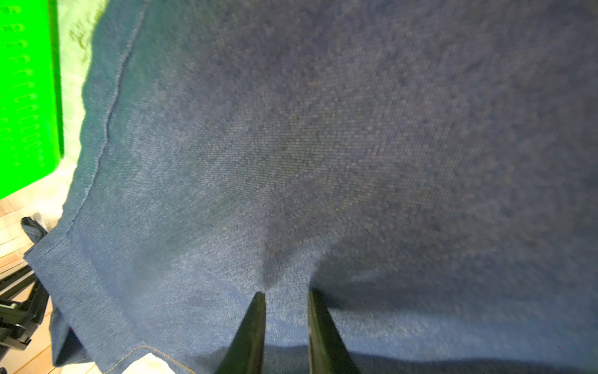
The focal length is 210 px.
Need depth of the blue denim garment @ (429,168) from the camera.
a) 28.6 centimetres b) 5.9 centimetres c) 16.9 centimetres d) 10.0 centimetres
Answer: b
